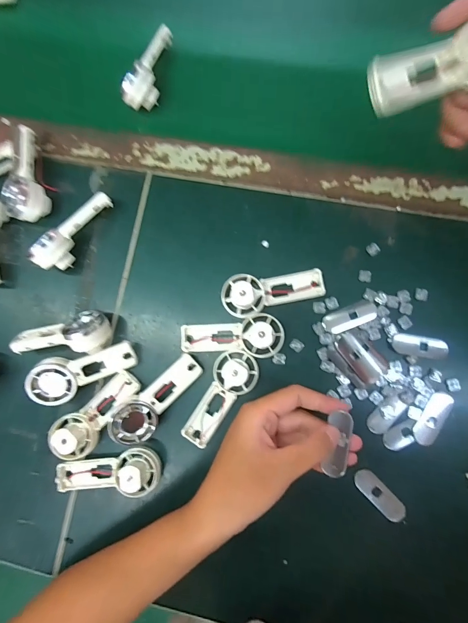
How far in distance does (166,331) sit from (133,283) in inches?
2.37

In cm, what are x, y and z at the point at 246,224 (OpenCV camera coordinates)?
(1.2, -8.6, 31.9)

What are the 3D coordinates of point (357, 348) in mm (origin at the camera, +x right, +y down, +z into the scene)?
(113, 34, 296)

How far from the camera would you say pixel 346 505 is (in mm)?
309

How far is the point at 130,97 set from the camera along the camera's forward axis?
327mm

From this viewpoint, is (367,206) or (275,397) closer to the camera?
(275,397)

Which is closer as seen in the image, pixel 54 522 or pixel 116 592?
pixel 116 592

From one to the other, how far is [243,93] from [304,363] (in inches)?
16.98

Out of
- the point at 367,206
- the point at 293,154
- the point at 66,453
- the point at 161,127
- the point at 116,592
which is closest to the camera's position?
the point at 116,592

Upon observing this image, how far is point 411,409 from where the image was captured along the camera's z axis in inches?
11.34

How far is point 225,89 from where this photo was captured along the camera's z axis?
1.596 ft

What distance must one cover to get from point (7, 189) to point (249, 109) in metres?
0.370

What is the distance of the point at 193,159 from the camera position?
332 mm

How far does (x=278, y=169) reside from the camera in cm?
32.4

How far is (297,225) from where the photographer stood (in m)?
0.315

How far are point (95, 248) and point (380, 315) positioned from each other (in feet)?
0.938

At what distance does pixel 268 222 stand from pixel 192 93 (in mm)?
301

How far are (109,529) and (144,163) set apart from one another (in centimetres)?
36.3

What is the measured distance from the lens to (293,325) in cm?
30.4

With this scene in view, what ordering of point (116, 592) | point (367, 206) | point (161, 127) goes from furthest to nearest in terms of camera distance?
point (161, 127), point (367, 206), point (116, 592)

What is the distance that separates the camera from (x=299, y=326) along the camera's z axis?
30.4 centimetres

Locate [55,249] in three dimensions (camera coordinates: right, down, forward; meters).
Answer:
(-0.165, -0.058, 0.298)

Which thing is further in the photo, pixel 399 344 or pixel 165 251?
pixel 165 251
